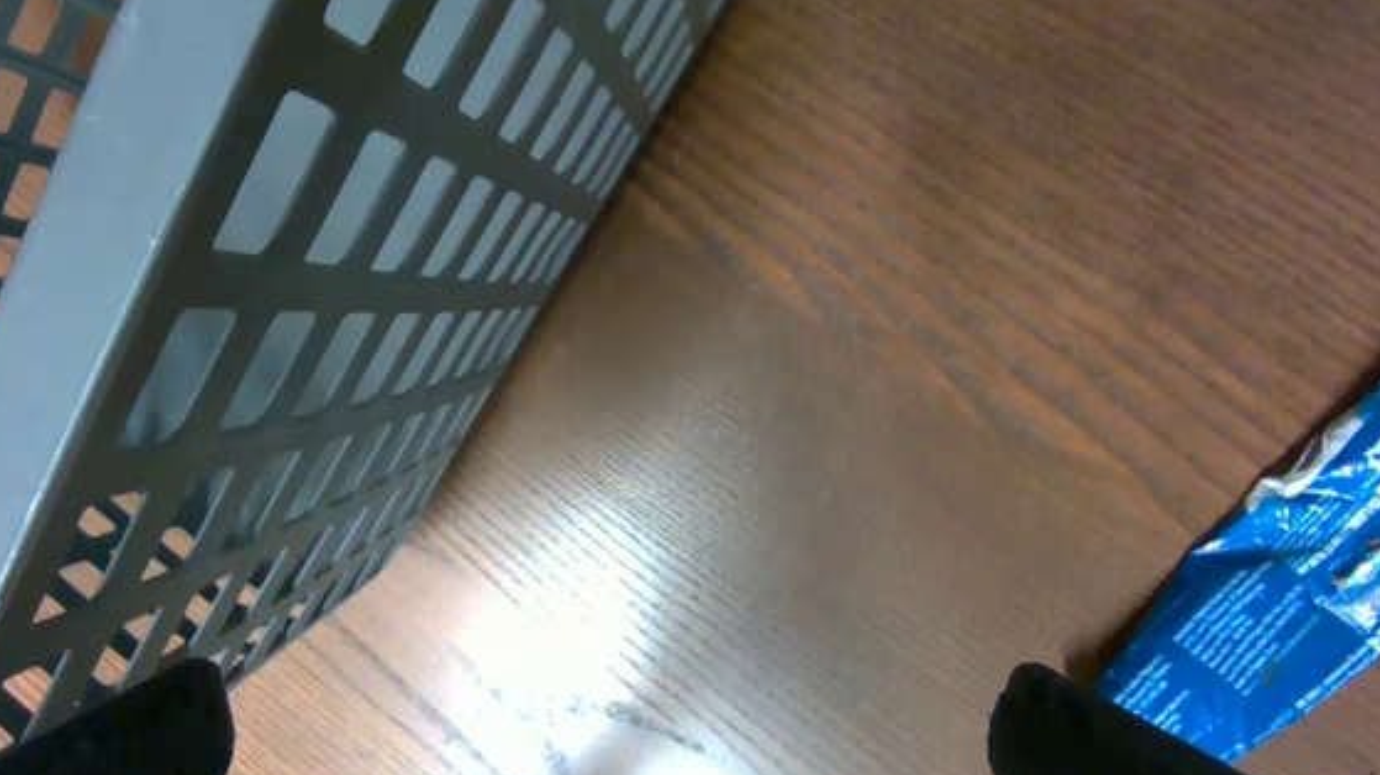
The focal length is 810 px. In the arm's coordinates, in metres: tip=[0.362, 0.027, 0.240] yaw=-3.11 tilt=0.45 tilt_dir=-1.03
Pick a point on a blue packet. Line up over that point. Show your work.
Blue packet: pixel (1267, 628)
Where the gripper would land: (740, 462)
Error right in the picture ≈ 0.184 m
Error up in the picture ≈ -0.049 m
Picture right, in the arm's axes = (cos(yaw), sin(yaw)) = (cos(-3.11), sin(-3.11)) = (-1.000, -0.032)
Picture up, in the arm's axes = (-sin(yaw), cos(yaw)) = (0.032, -1.000)
Move = error right * picture right + error up * picture up = 0.184 * (-1.000, -0.032) + (-0.049) * (0.032, -1.000) = (-0.186, 0.043) m
Goal = tip + move = (0.362, 0.027) + (-0.186, 0.043) = (0.176, 0.070) m
Length of the move = sqrt((-0.186)^2 + 0.043^2) = 0.191 m
Lined up before moving (within 0.02 m)? 0.191 >= 0.02, so no
